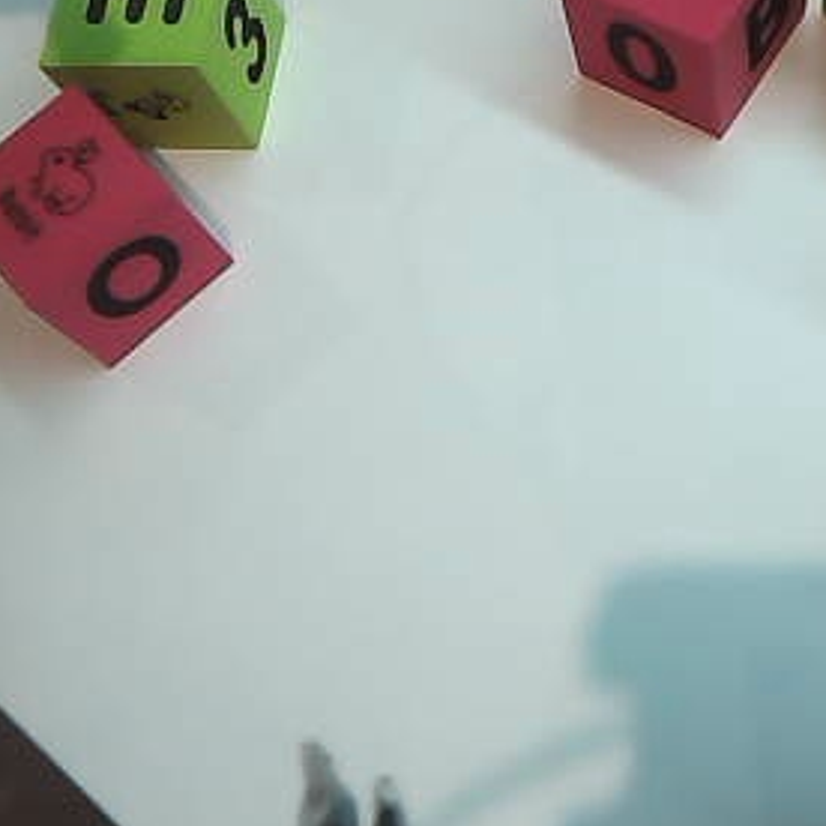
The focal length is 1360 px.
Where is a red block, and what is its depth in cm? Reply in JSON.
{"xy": [91, 222], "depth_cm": 38.0}
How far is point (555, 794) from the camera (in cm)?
34.5
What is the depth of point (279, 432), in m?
0.399
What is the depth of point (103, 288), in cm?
39.2
